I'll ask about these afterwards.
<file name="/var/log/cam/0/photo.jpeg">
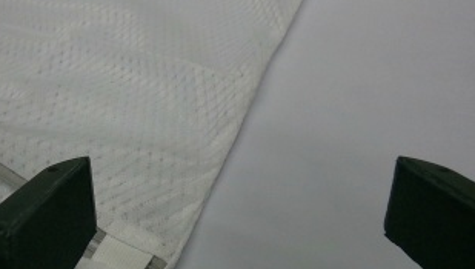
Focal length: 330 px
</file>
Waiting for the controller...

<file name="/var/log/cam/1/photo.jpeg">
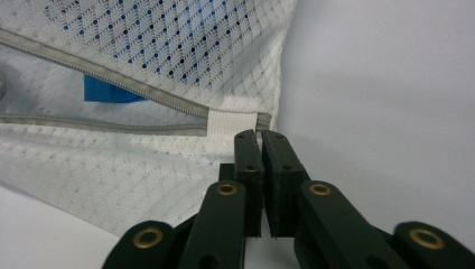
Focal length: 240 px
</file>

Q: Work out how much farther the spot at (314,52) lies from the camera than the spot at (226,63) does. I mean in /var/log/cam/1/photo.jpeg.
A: 3.0 centimeters.
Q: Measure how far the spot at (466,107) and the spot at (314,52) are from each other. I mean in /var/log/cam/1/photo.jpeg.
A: 7.9 centimeters.
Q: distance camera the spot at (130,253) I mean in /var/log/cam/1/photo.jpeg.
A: 5.1 centimeters.
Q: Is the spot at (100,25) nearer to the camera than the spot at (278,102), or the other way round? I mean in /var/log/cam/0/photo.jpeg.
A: The spot at (278,102).
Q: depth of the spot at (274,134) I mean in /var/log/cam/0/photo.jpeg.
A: 19.0 centimeters.
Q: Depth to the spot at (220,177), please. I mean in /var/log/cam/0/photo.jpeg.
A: 16.9 centimeters.
